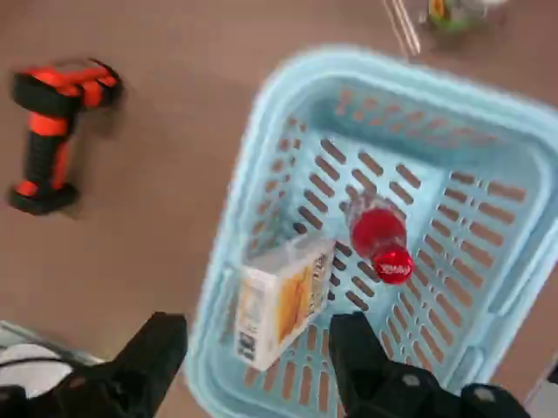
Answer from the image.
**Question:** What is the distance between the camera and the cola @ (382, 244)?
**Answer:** Close to 10.0in.

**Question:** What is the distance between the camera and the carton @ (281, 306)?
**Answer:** Close to 12.0in.

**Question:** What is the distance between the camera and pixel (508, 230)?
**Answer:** Close to 10.4in.

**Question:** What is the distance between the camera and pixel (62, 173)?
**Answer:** Close to 16.7in.

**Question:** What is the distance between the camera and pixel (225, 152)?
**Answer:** Close to 16.7in.

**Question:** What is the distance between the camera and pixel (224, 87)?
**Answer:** Close to 16.1in.

